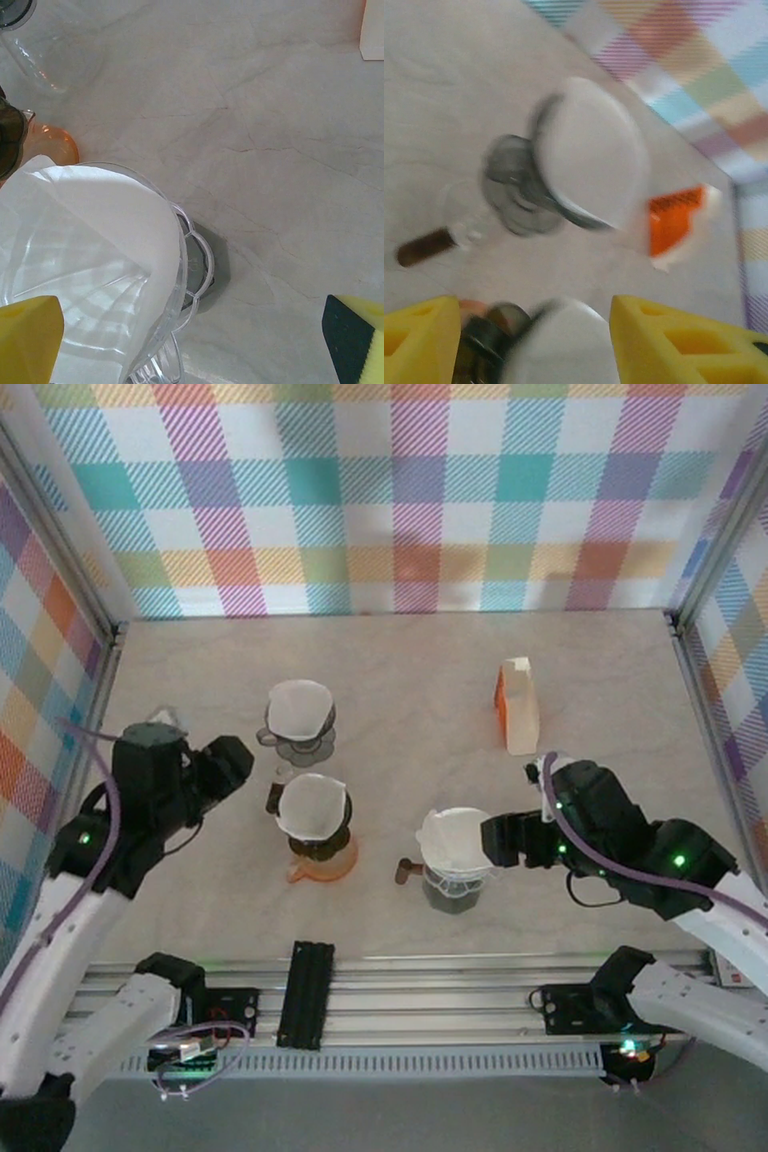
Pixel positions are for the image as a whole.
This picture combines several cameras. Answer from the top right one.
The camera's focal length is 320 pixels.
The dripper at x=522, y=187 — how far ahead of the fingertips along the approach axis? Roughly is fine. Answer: roughly 0.16 metres
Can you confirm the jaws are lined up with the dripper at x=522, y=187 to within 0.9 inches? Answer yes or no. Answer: no
